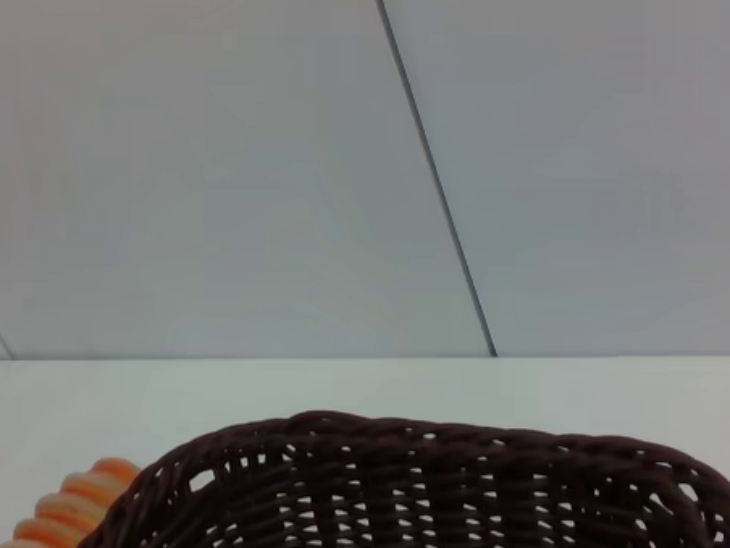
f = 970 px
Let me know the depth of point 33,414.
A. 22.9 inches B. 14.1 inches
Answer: A.
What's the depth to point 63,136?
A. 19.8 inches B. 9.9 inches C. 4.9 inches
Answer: A.
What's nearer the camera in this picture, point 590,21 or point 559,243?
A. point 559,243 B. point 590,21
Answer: B.
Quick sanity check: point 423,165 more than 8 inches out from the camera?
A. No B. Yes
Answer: B.
